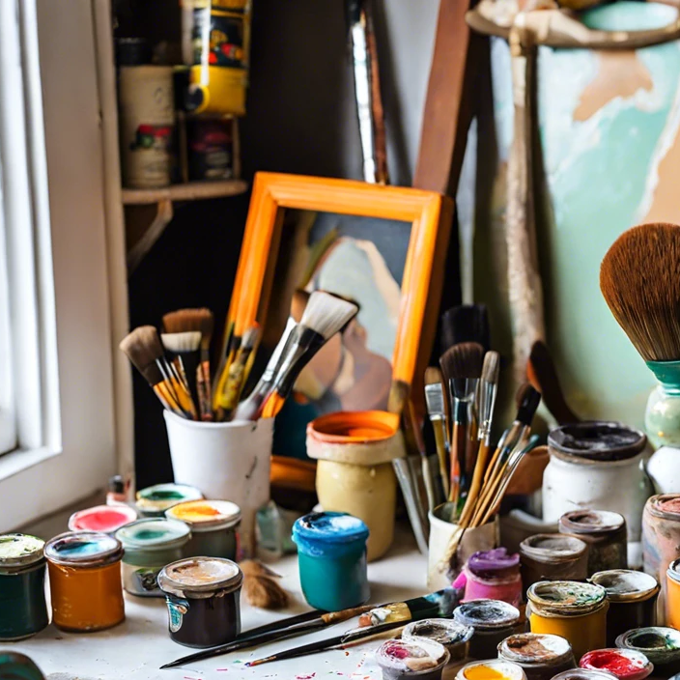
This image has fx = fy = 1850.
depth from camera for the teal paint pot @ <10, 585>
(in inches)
Depth: 50 in.
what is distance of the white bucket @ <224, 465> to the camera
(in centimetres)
Its depth is about 143 cm.
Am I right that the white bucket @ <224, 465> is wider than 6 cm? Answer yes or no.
Yes.
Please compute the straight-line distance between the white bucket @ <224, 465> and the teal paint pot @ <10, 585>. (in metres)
Approximately 0.22 m.
